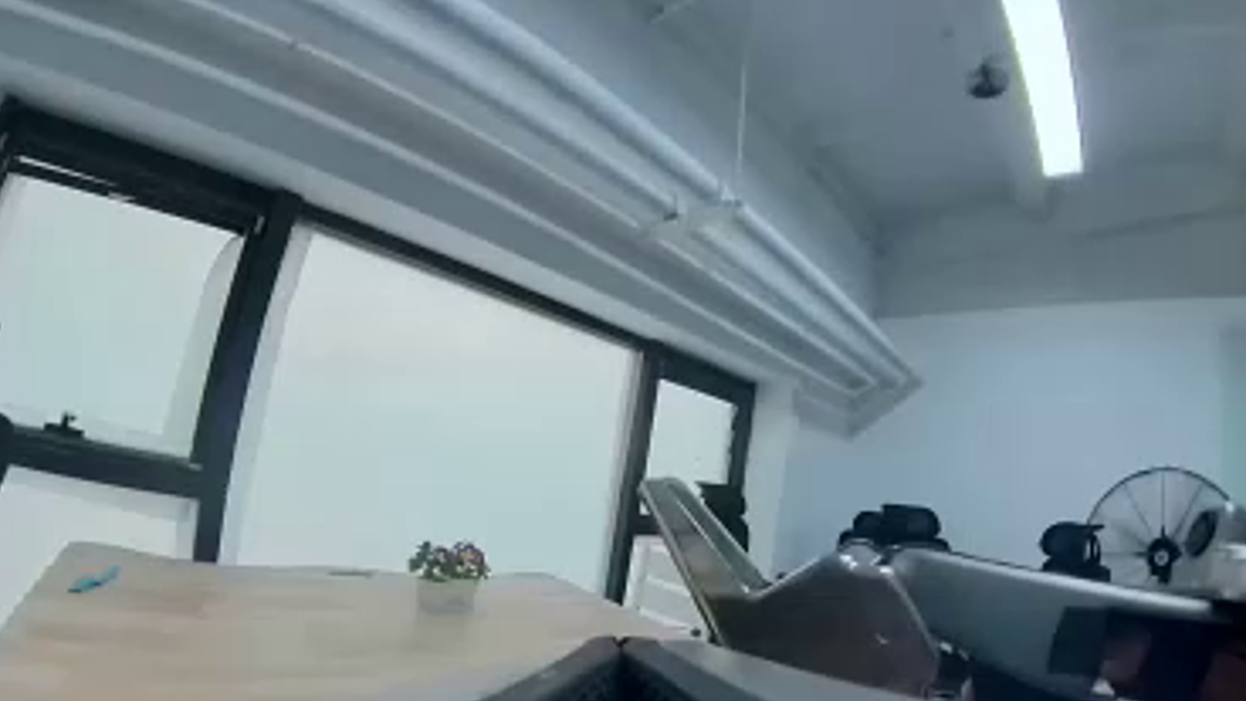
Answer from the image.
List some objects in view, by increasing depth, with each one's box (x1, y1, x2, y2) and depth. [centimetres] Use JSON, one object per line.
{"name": "potted flower plant", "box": [410, 542, 491, 613], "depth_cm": 116.2}
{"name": "black office chair", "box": [697, 481, 752, 549], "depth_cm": 220.5}

